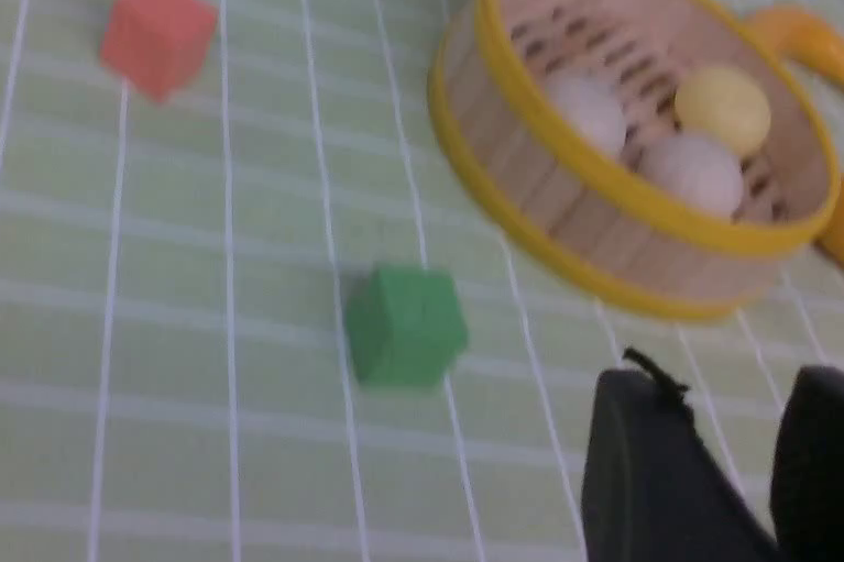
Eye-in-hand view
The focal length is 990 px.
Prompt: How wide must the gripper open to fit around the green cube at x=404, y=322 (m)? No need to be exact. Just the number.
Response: 0.05

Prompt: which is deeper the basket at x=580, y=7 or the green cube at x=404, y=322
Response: basket

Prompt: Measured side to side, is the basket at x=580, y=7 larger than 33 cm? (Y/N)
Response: N

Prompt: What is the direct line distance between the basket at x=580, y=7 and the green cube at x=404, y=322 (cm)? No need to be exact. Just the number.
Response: 31

